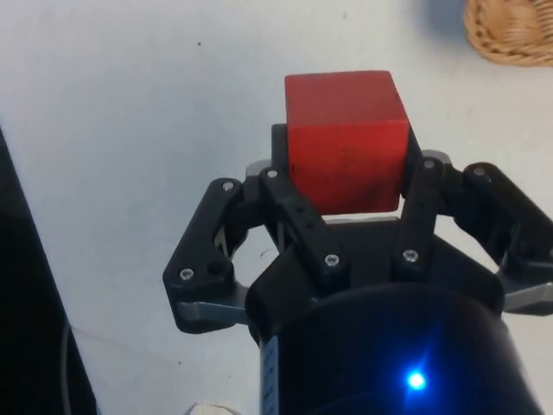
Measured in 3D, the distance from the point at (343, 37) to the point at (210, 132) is 138 millimeters.
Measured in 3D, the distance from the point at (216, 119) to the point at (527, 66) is 242 millimeters.
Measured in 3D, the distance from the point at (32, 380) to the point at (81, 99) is 434 millimeters.
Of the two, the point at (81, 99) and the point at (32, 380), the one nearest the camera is the point at (81, 99).
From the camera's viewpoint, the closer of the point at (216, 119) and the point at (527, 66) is the point at (527, 66).
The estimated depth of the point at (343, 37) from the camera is 407 millimeters.
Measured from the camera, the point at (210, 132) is 461 millimeters away.
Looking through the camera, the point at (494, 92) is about 433 millimeters away.
